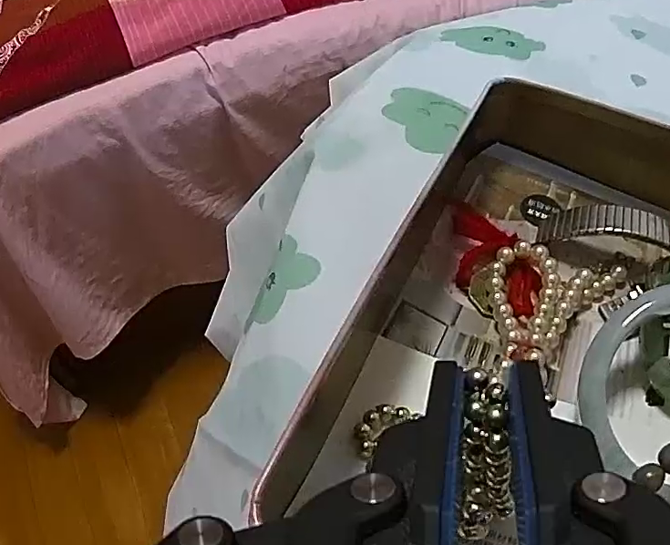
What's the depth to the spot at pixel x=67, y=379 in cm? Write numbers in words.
eighty-five centimetres
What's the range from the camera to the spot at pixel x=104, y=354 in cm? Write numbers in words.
ninety-three centimetres
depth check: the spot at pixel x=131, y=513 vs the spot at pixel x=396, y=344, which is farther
the spot at pixel x=131, y=513
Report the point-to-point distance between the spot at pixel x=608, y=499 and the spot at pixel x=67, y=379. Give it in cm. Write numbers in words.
ninety-four centimetres
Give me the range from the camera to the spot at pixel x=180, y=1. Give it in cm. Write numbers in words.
sixty centimetres
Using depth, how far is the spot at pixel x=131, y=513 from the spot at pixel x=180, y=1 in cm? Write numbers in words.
seventy centimetres
